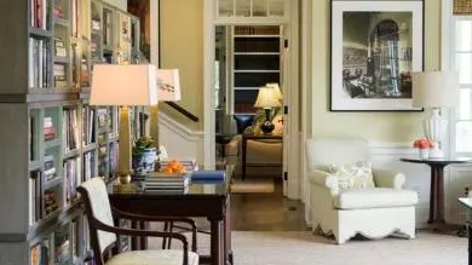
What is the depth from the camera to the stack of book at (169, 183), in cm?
472.3
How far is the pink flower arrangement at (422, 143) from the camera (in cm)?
788.7
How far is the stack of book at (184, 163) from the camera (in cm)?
580.3
